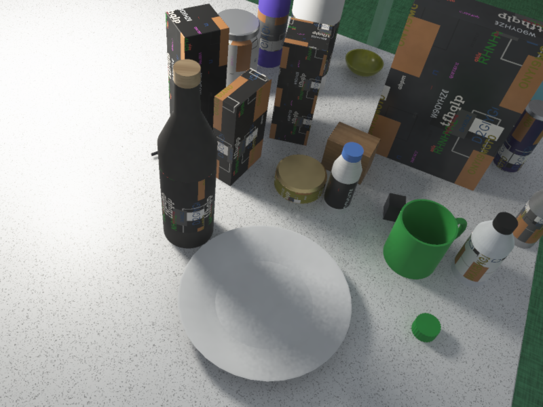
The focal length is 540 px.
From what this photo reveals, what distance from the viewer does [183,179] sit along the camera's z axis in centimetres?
68.1

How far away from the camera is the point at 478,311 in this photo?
79.1cm

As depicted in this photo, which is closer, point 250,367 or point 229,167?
point 250,367

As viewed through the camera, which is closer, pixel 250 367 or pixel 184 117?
pixel 184 117

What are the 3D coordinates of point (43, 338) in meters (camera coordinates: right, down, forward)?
(-0.293, 0.173, 0.693)

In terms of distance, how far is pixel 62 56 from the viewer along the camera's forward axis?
1.04 metres

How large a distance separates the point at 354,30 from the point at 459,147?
2.01m

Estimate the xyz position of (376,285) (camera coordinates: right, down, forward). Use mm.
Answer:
(156, 122, 800)

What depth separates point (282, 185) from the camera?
2.829ft

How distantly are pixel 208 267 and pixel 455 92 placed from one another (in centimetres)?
45.8

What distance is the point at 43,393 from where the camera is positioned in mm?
650

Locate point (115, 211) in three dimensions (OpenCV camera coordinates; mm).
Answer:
(-241, 12, 830)

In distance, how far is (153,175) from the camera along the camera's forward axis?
0.88m

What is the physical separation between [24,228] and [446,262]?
2.104 ft

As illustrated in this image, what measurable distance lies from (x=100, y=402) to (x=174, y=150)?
1.042 feet

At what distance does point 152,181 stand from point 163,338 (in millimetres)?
276

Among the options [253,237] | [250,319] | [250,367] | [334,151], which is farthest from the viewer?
[334,151]

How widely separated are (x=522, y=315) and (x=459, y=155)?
273mm

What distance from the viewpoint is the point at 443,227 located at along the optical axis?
808 mm

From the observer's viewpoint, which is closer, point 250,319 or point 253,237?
point 250,319

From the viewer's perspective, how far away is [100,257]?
0.78 m

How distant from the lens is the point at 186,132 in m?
0.64

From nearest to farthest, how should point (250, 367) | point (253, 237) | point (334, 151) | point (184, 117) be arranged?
point (184, 117)
point (250, 367)
point (253, 237)
point (334, 151)
